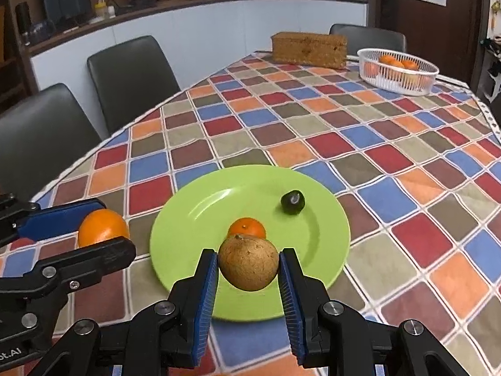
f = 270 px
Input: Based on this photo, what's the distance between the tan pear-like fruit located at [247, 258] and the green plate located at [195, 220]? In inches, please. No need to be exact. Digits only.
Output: 9
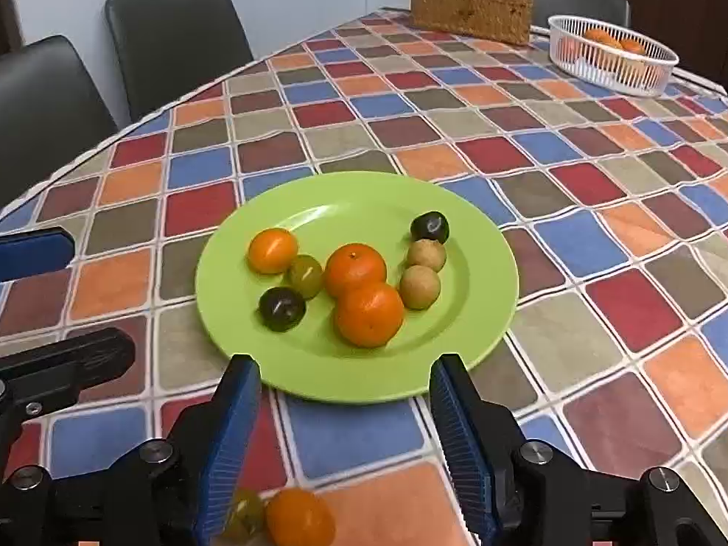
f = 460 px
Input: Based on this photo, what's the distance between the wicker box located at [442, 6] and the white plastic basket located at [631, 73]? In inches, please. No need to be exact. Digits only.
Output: 16
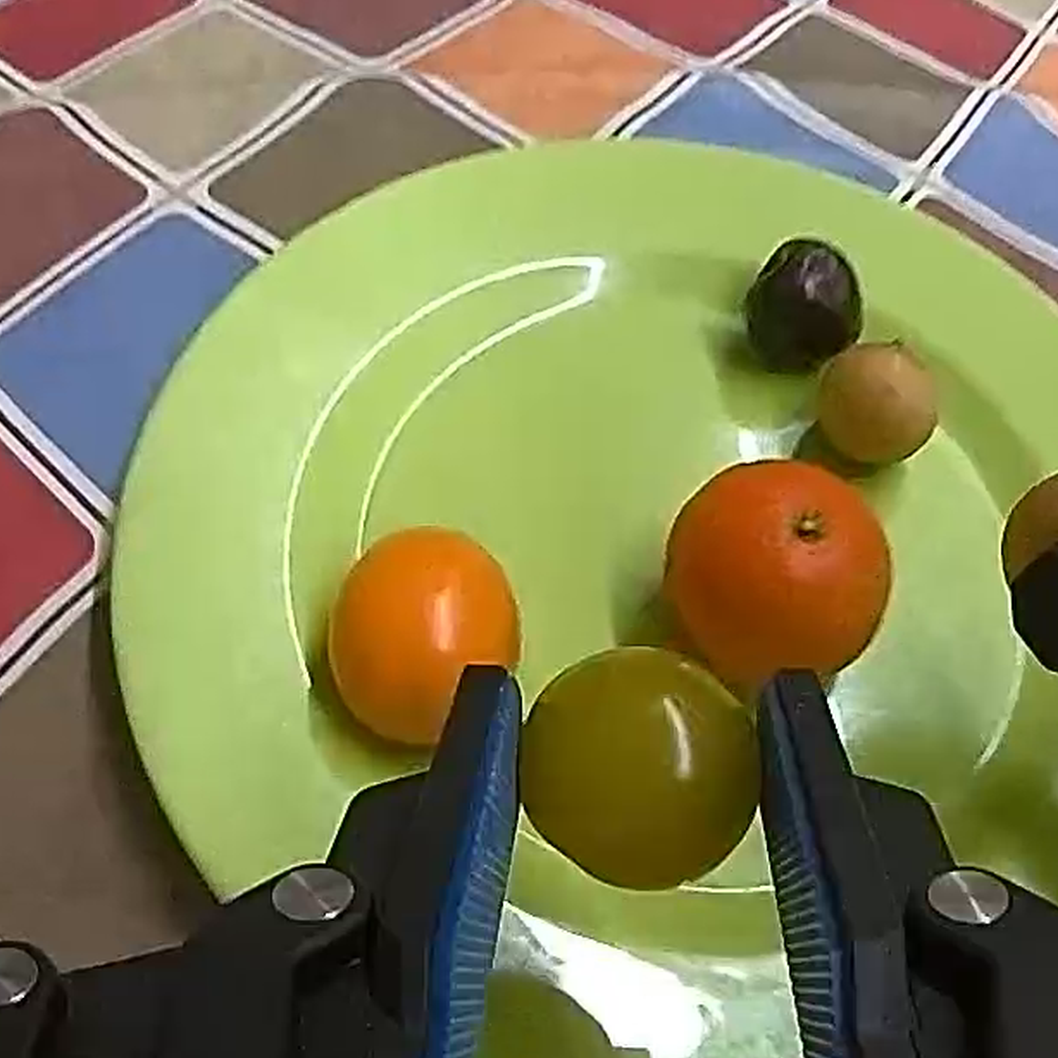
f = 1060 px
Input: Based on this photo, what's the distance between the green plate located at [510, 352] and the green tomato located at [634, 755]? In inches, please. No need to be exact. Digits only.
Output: 5
